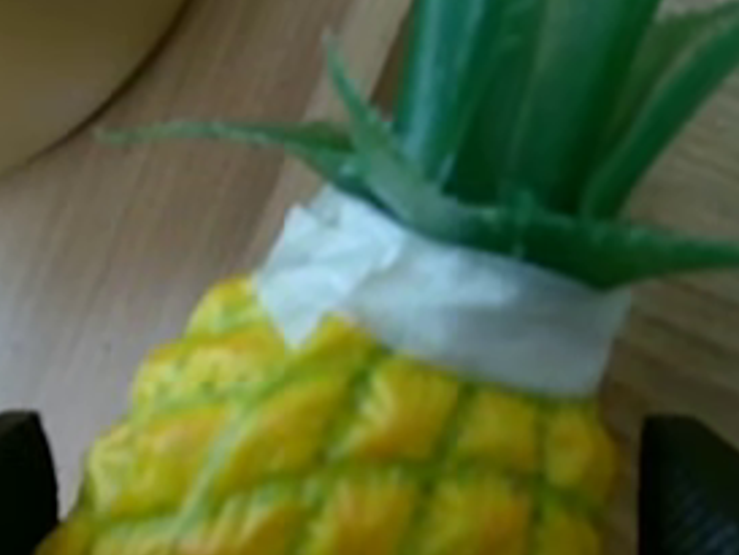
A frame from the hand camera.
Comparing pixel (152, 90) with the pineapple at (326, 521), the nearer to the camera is the pineapple at (326, 521).
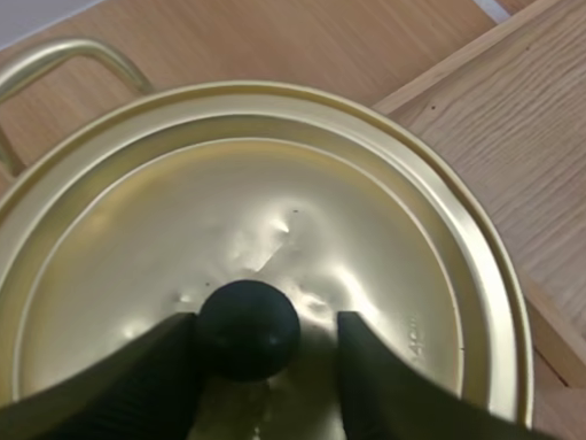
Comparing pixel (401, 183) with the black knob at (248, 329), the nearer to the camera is the black knob at (248, 329).
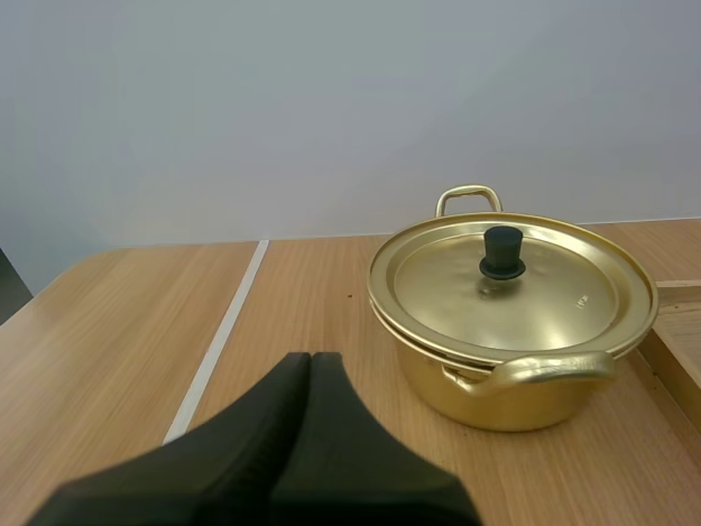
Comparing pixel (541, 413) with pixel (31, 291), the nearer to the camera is pixel (541, 413).
